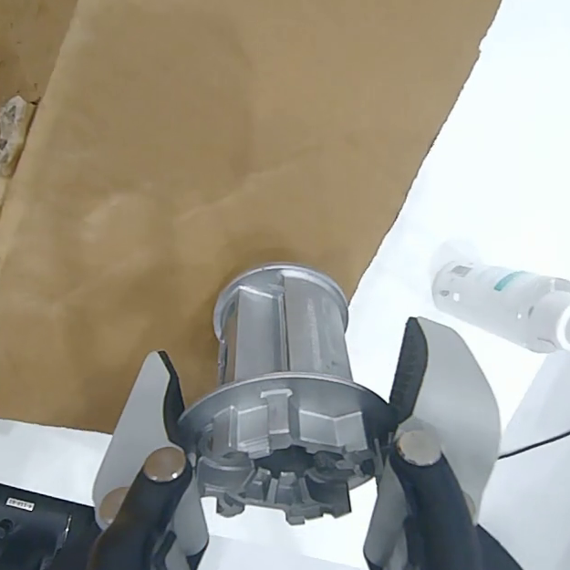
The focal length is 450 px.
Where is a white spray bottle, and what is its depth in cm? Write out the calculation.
Location: (516, 304)
Edges: (527, 349), (542, 276)
Apparent size = √((542 - 527)² + (349 - 276)²) = 75 px
Real size ≈ 3.9 cm
Distance = focal length · real size / apparent size = 450 · 3.9 / 75 = 23.4 cm
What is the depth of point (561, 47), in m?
0.283
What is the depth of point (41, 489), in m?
0.303
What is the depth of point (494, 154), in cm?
29.6
